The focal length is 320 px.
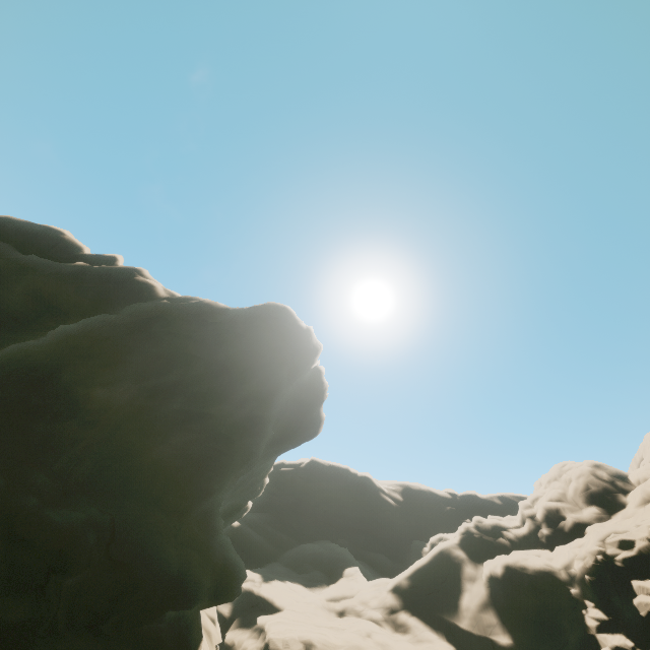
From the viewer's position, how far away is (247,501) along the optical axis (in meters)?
30.4

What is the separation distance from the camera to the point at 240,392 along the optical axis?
1844 centimetres

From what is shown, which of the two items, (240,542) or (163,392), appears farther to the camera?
(240,542)

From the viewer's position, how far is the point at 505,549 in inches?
1185

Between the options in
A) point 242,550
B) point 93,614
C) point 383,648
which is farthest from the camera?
point 242,550

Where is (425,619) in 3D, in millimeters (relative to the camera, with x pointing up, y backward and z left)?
(-23197, -25641, -7893)

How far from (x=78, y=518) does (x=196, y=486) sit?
4775 millimetres

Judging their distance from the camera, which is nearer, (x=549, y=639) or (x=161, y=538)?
(x=161, y=538)

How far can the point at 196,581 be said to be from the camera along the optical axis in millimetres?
12031

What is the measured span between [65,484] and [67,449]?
1443 millimetres

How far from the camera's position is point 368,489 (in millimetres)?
51531

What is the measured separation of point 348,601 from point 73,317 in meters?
30.6

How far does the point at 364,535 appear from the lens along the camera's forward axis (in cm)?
4791

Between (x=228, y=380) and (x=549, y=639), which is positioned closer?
(x=228, y=380)

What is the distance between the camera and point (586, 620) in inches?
766

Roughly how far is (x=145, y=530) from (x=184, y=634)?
382cm

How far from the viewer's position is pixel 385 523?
168 feet

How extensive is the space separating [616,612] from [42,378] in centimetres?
3264

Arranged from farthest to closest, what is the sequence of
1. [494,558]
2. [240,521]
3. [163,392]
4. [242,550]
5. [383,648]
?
[240,521] → [242,550] → [494,558] → [383,648] → [163,392]

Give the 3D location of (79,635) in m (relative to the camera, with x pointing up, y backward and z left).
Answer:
(-9.40, -9.84, 7.43)

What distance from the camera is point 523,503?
3309 cm

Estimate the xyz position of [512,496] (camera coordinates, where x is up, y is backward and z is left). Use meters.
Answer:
(-32.86, -62.41, -35.98)

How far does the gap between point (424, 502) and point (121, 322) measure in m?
57.1
